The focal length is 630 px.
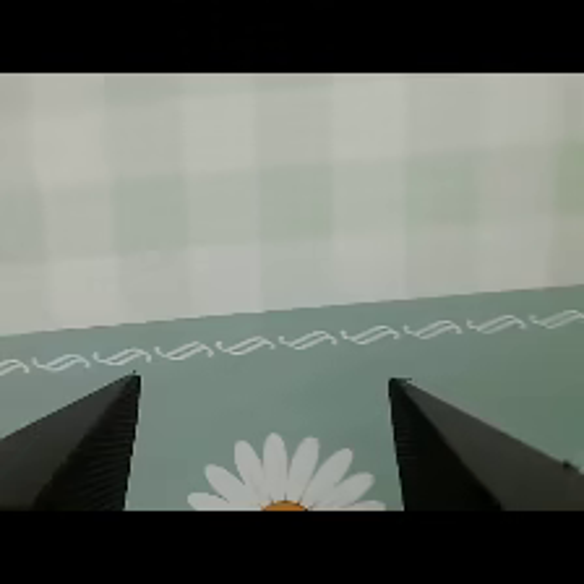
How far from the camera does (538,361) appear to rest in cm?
35.0

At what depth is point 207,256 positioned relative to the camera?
34.0 centimetres

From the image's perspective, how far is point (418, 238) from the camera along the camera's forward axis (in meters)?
0.337

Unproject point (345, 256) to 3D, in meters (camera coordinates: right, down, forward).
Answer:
(0.040, -0.025, 0.340)

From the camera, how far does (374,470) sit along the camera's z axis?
35.9 centimetres

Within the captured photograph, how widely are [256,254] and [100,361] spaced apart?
4.19 inches

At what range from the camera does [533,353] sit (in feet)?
1.146

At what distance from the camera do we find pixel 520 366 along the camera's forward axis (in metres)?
0.351

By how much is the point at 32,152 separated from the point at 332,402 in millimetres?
211

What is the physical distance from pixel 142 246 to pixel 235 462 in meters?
0.133

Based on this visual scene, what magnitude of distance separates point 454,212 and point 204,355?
0.514ft

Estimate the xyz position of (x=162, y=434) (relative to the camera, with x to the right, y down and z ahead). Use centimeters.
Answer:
(-6.2, 7.5, 35.5)

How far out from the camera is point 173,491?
0.359 m

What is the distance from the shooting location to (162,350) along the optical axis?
1.144ft

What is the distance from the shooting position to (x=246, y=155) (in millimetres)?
329

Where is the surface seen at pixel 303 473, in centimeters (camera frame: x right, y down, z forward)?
(1.8, 9.8, 35.8)

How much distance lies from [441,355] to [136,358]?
17.0 centimetres

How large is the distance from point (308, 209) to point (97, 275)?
120 millimetres
